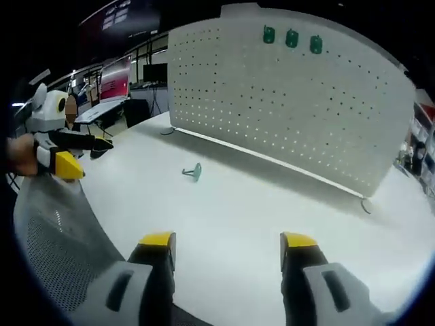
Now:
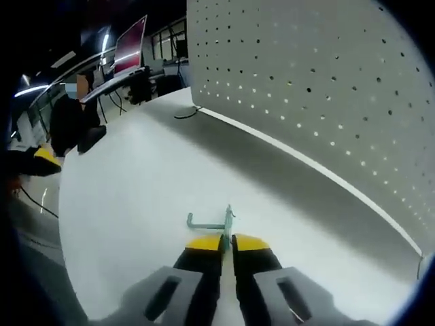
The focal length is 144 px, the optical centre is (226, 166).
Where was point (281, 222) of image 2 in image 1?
[222, 169]
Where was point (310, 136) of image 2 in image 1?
[235, 134]
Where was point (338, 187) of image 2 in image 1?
[256, 156]
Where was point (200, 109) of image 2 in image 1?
[176, 128]
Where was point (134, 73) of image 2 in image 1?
[123, 102]
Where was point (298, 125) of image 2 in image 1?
[229, 130]
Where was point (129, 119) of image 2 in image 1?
[127, 136]
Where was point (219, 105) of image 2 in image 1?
[188, 125]
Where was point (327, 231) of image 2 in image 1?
[248, 172]
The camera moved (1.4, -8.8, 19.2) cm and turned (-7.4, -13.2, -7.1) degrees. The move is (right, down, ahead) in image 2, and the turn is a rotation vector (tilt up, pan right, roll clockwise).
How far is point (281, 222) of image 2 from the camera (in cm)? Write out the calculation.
In image 1: (222, 169)
Lens distortion: too large to triangulate
Depth ≈ 13.1 cm
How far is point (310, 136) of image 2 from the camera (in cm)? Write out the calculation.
In image 1: (235, 134)
Lens distortion: too large to triangulate
Depth ≈ 16.4 cm
